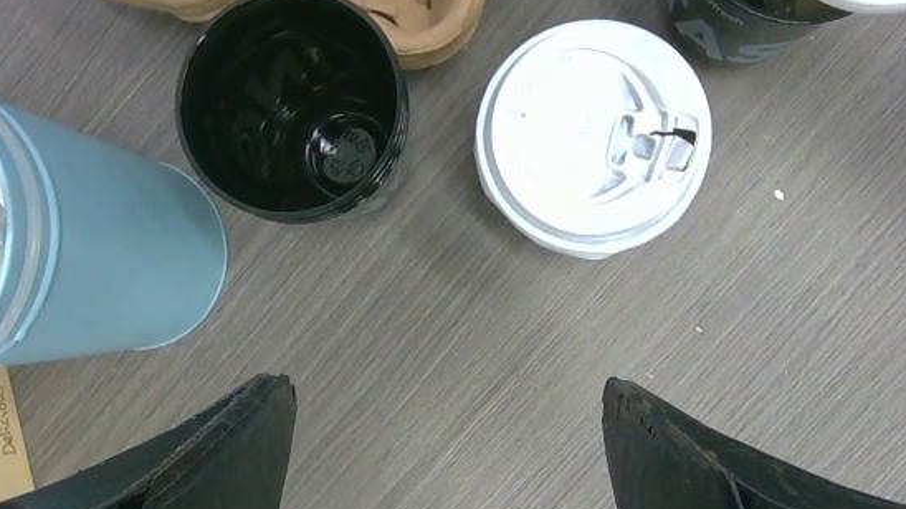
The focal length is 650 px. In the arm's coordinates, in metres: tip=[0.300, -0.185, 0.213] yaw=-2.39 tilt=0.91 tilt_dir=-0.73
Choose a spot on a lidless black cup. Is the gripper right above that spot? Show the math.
Lidless black cup: pixel (293, 104)
Going straight down, the gripper lands at: (488, 355)
Error right in the image ≈ -0.093 m
Error up in the image ≈ 0.123 m
Image right, in the arm's axes = (cos(yaw), sin(yaw)) = (cos(-2.39), sin(-2.39)) = (-0.731, -0.683)
Image up, in the arm's axes = (-sin(yaw), cos(yaw)) = (0.683, -0.731)
Move = error right * image right + error up * image up = -0.093 * (-0.731, -0.683) + 0.123 * (0.683, -0.731) = (0.152, -0.026) m
Target = tip + move = (0.300, -0.185) + (0.152, -0.026) = (0.452, -0.211) m
Distance to move = sqrt(0.152^2 + (-0.026)^2) = 0.154 m
Lined up (within 0.02 m)? 0.154 >= 0.02, so no
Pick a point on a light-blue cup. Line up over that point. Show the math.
Light-blue cup: pixel (80, 240)
Going straight down, the gripper lands at: (488, 355)
Error right in the image ≈ -0.142 m
Error up in the image ≈ 0.046 m
Image right, in the arm's axes = (cos(yaw), sin(yaw)) = (cos(-2.39), sin(-2.39)) = (-0.731, -0.683)
Image up, in the arm's axes = (-sin(yaw), cos(yaw)) = (0.683, -0.731)
Move = error right * image right + error up * image up = -0.142 * (-0.731, -0.683) + 0.046 * (0.683, -0.731) = (0.135, 0.063) m
Target = tip + move = (0.300, -0.185) + (0.135, 0.063) = (0.435, -0.122) m
Distance to move = sqrt(0.135^2 + 0.063^2) = 0.149 m
Lined up already (within 0.02 m)? 0.149 >= 0.02, so no
